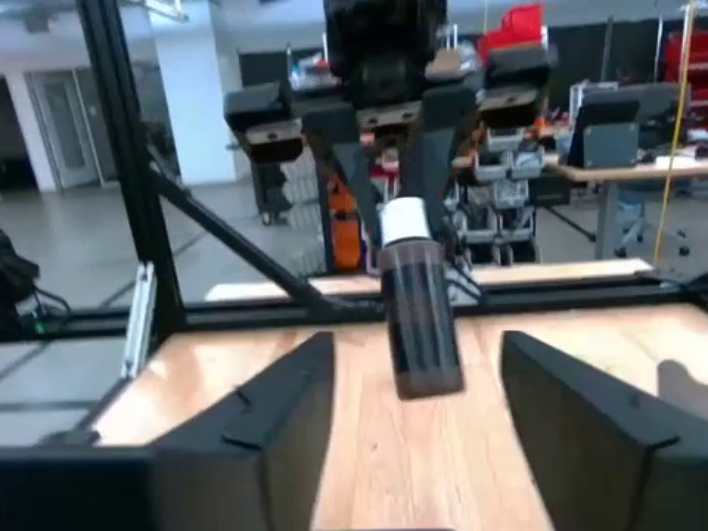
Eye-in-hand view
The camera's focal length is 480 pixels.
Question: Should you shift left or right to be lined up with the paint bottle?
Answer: right

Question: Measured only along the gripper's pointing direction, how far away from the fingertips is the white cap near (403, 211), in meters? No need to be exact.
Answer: 0.14 m

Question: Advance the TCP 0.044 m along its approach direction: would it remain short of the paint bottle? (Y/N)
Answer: Y

